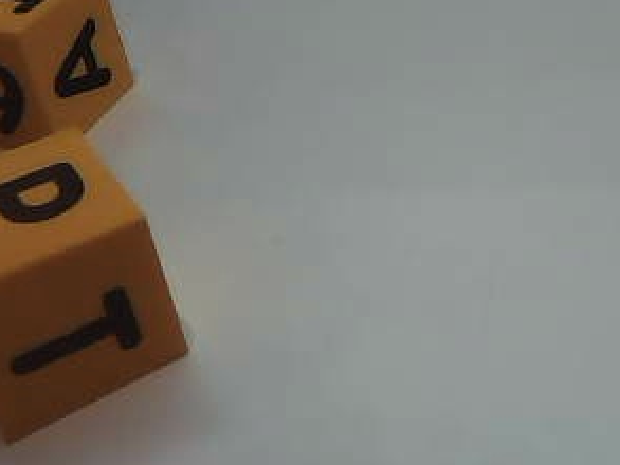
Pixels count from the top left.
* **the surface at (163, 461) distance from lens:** 25.2 cm
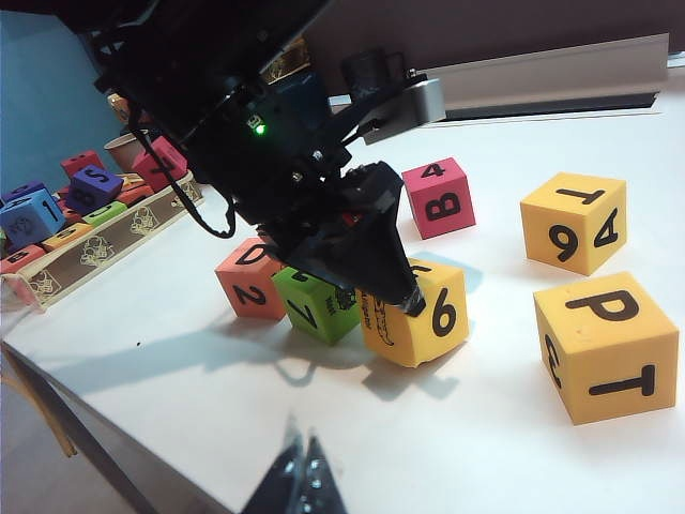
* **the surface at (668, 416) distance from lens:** 24.0 cm
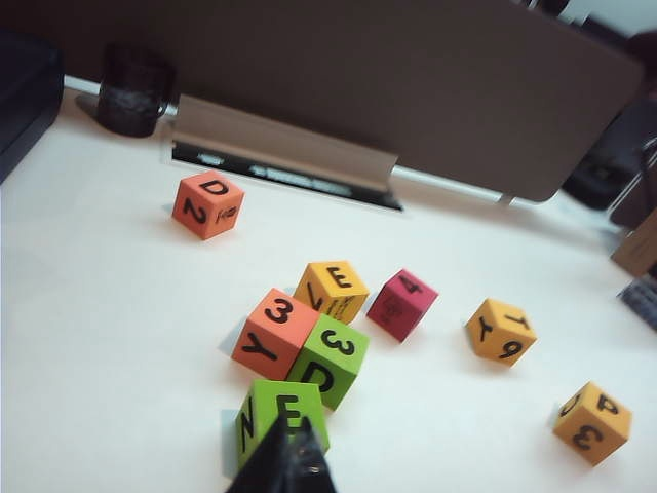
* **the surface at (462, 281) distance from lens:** 67.2 cm
